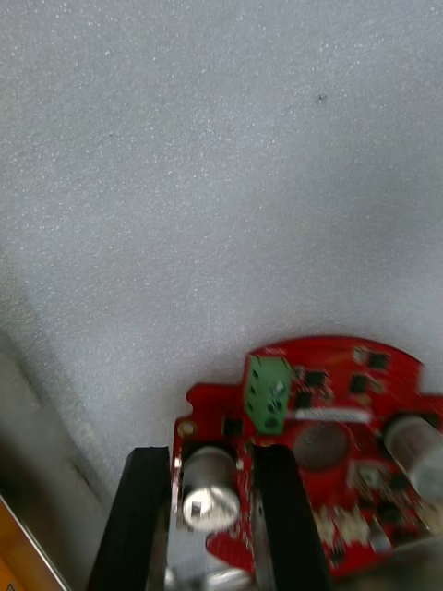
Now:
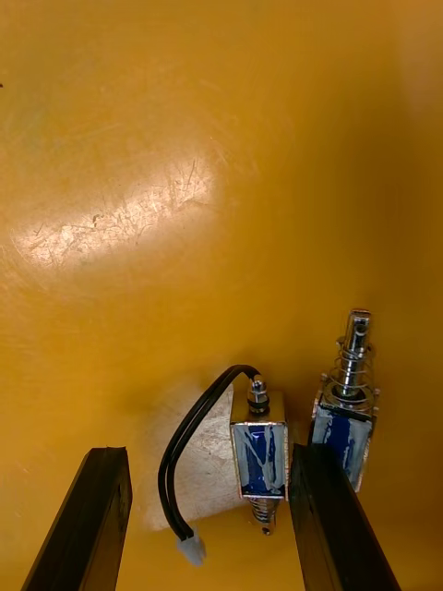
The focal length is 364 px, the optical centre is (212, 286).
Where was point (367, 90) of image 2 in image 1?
out of view
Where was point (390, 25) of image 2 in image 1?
out of view
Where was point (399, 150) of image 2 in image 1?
out of view
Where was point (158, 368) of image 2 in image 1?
out of view
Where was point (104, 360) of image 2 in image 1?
out of view
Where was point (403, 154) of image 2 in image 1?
out of view
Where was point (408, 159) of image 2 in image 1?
out of view
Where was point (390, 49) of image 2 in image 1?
out of view
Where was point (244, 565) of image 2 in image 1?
out of view
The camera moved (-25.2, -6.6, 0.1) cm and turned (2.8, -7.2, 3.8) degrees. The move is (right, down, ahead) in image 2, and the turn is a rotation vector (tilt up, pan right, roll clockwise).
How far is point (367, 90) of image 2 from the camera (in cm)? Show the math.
Same point in image 1: out of view, so can't triangulate
Depth by eye ≈ 8.8 cm
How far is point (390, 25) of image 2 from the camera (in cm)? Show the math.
Same point in image 1: out of view, so can't triangulate
Depth by eye ≈ 8.4 cm
